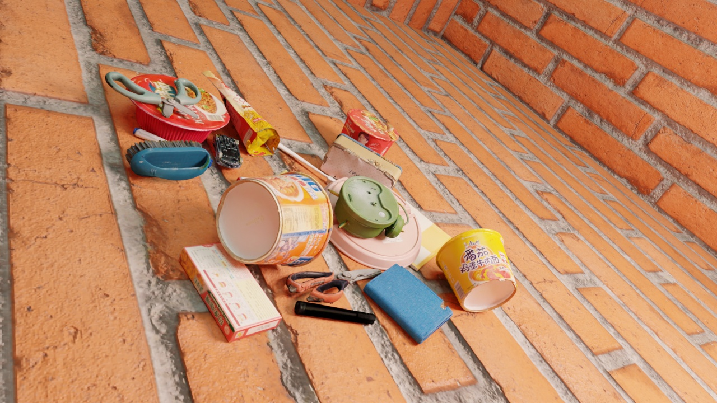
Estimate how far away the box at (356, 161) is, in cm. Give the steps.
Edges: (328, 148), (394, 184)
Real span across the view ~ 16.7 cm
Apparent span = sqrt((394 - 328)**2 + (184 - 148)**2) = 75 px
Focal length ~ 510 px
Depth = focal length * real span / apparent span = 510 * 16.7 / 75 = 113.6 cm
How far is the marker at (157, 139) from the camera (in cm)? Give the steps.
Edges: (126, 159), (201, 144)
Real span across the view ~ 13.9 cm
Apparent span = sqrt((201 - 126)**2 + (159 - 144)**2) = 76 px
Depth = focal length * real span / apparent span = 510 * 13.9 / 76 = 93.3 cm
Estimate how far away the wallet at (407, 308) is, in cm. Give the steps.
Edges: (379, 274), (437, 329)
Real span across the view ~ 13.5 cm
Apparent span = sqrt((437 - 379)**2 + (329 - 274)**2) = 80 px
Depth = focal length * real span / apparent span = 510 * 13.5 / 80 = 86.1 cm
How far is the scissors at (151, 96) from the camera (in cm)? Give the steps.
Edges: (107, 83), (200, 94)
Real span across the view ~ 17.1 cm
Apparent span = sqrt((200 - 107)**2 + (94 - 83)**2) = 94 px
Depth = focal length * real span / apparent span = 510 * 17.1 / 94 = 92.8 cm
